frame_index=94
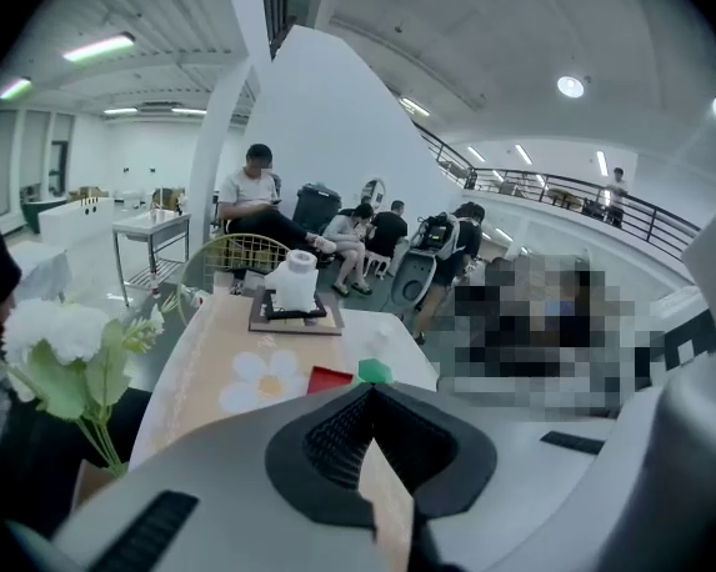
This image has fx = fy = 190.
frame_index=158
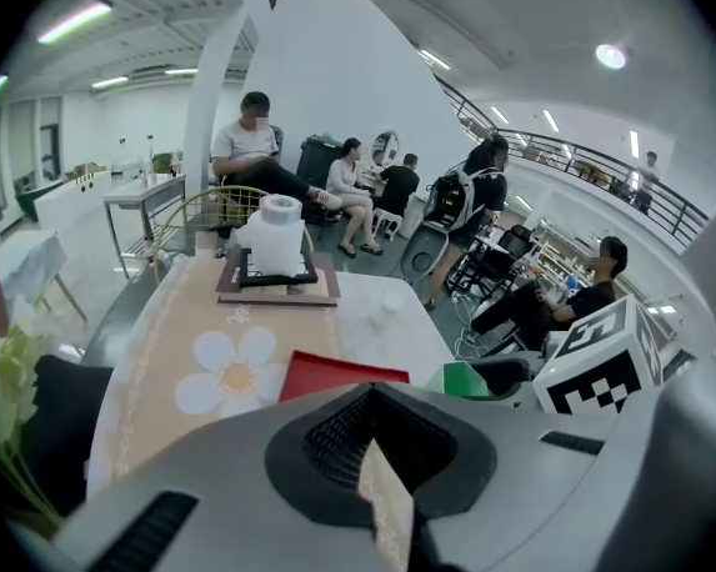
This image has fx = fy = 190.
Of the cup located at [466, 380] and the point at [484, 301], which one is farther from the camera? The point at [484, 301].
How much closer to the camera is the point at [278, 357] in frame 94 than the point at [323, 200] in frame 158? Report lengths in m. 1.03 m.
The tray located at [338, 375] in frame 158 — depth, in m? 0.28 m.
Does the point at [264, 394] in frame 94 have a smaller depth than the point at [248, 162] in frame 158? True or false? True.
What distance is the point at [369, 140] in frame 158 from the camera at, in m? 2.50 m.
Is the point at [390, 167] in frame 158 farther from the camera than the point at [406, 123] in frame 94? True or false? False.
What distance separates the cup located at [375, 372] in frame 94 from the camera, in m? 0.30 m.
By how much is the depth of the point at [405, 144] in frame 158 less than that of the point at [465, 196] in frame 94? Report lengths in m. 2.14 m.
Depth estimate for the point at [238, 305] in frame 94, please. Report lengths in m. 0.47 m.
